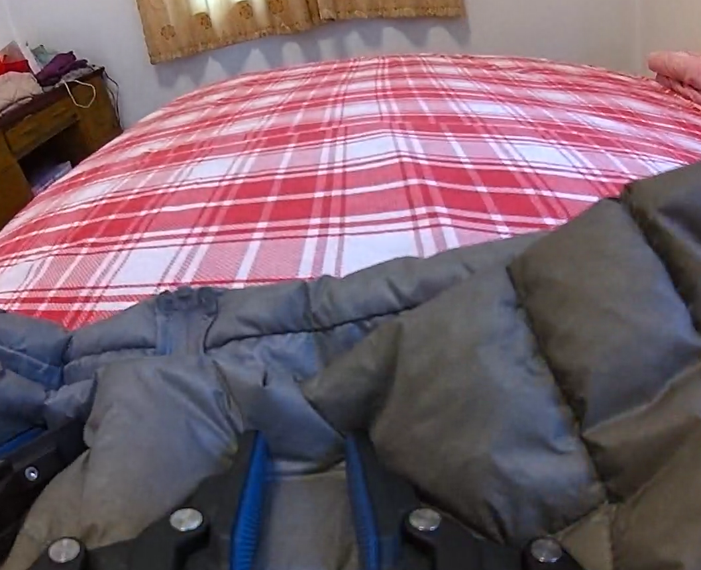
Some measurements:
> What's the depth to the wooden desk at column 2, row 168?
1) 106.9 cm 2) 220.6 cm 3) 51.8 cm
1
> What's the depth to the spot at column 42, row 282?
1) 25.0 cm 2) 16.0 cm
1
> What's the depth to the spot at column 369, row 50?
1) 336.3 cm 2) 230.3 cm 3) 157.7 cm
3
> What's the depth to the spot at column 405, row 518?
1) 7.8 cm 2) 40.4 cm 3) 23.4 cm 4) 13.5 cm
1
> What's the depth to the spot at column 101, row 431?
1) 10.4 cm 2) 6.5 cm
1
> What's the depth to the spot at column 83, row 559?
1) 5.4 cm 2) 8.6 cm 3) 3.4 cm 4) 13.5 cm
1
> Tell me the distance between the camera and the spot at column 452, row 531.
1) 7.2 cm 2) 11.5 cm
1
